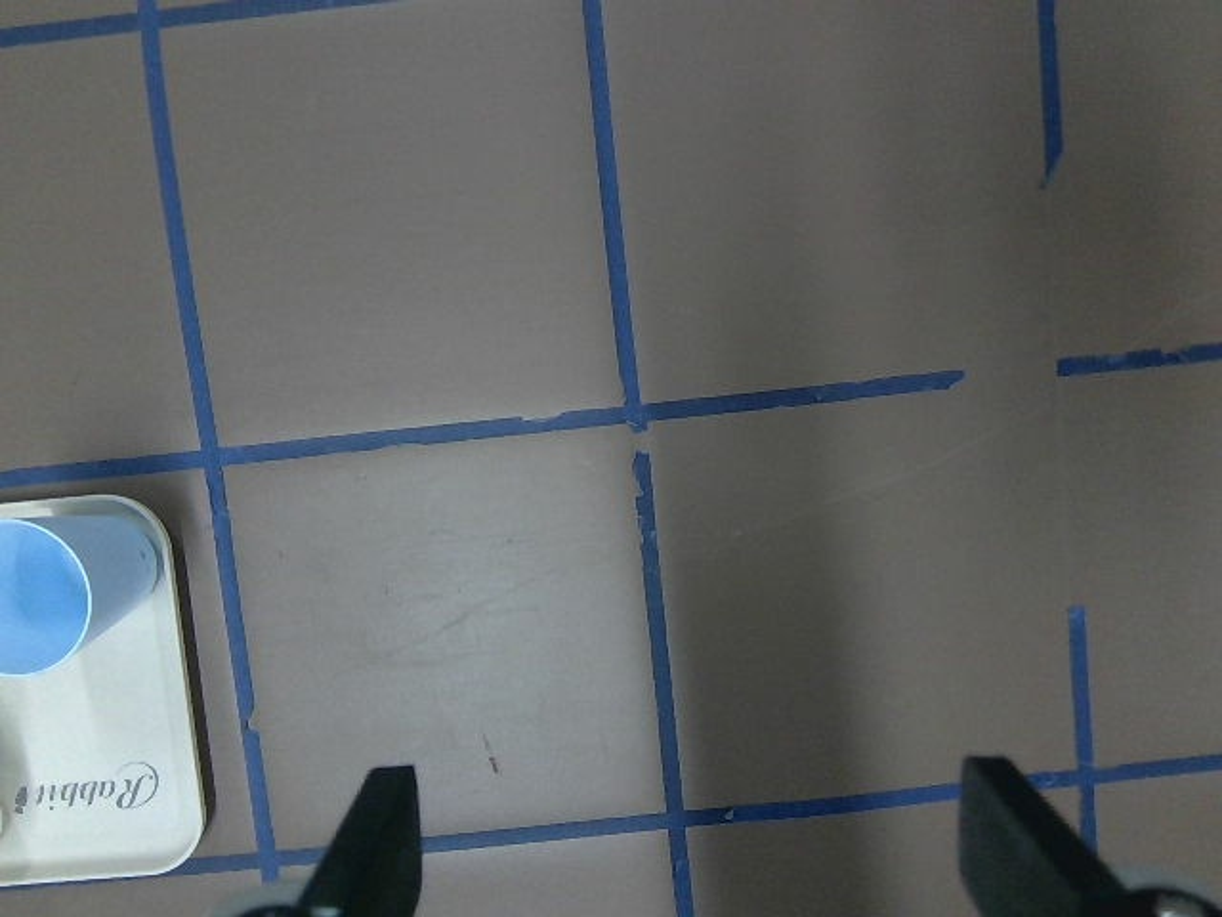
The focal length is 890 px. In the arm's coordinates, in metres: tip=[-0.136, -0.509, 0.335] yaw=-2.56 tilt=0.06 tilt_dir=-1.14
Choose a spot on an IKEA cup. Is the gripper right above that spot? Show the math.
IKEA cup: pixel (62, 612)
Spot straight below the gripper: (638, 533)
Offset right in the image ≈ -0.298 m
Offset up in the image ≈ -0.027 m
Image right, in the arm's axes = (cos(yaw), sin(yaw)) = (cos(-2.56), sin(-2.56)) = (-0.836, -0.549)
Image up, in the arm's axes = (-sin(yaw), cos(yaw)) = (0.549, -0.836)
Move = offset right × image right + offset up × image up = -0.298 × (-0.836, -0.549) + (-0.027) × (0.549, -0.836) = (0.234, 0.186) m
Goal = tip + move = (-0.136, -0.509) + (0.234, 0.186) = (0.098, -0.323) m
Length of the move = √(0.234² + 0.186²) = 0.299 m
Lined up (within 0.02 m)? 0.299 ≥ 0.02, so no
